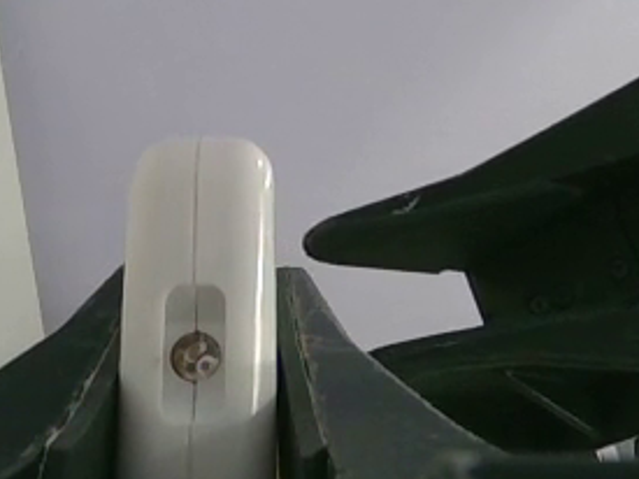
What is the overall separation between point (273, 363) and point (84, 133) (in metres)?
0.751

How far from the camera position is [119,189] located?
0.821 meters

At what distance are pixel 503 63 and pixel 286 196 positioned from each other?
0.765 feet

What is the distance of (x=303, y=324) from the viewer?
114 millimetres

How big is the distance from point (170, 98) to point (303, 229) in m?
0.170

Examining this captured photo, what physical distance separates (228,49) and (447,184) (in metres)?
0.618

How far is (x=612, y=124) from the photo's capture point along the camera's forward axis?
236mm

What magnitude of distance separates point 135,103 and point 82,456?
0.755 metres

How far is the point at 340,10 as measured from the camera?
0.823m

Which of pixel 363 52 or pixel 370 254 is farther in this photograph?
pixel 363 52

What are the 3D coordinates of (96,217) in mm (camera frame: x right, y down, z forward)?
(-204, -21, 822)

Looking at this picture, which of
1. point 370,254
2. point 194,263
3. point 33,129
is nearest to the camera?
point 194,263

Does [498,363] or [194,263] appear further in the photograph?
[498,363]

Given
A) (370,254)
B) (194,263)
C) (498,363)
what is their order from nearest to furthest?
(194,263)
(498,363)
(370,254)

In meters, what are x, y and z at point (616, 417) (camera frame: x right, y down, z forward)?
(0.074, 0.044, 0.238)

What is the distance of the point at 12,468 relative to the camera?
0.220 feet

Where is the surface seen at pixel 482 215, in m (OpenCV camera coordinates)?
(0.041, -0.007, 0.236)

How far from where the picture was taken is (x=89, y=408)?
0.089 metres

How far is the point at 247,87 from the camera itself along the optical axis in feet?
2.697

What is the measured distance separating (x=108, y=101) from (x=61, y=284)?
0.568 ft

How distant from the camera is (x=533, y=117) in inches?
33.70

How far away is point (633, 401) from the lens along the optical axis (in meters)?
0.235
